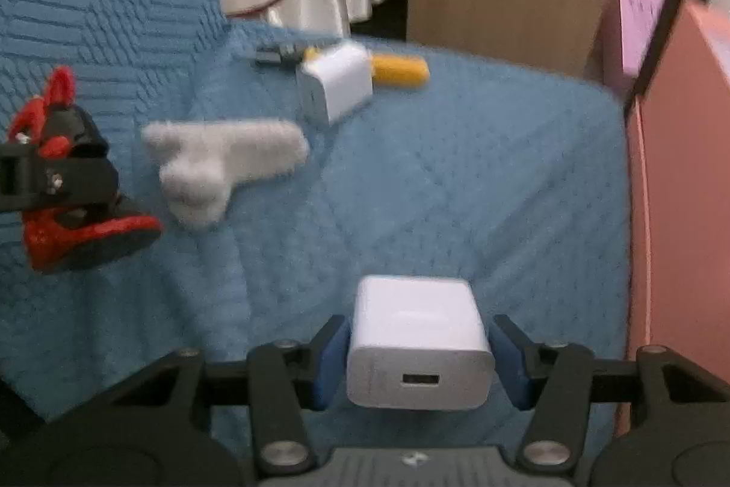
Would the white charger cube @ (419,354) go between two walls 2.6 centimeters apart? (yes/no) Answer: no
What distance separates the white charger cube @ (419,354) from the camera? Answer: About 11.8 centimeters.
